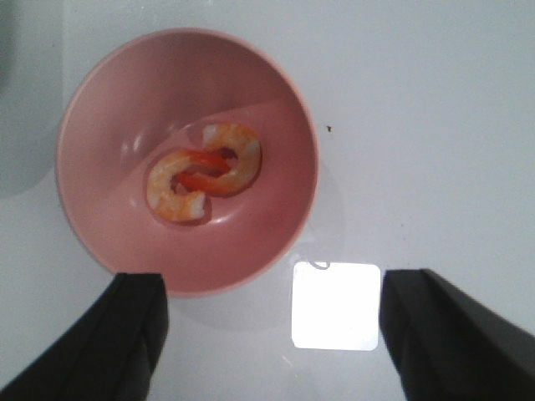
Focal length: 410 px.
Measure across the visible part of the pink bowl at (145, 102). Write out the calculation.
True size: about 13.7 cm
Edges: (64, 113), (310, 207)
Apparent size = sqrt((310 - 64)^2 + (207 - 113)^2) = 263 px
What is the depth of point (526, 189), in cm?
27.9
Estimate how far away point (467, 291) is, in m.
0.280
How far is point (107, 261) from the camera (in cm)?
22.0
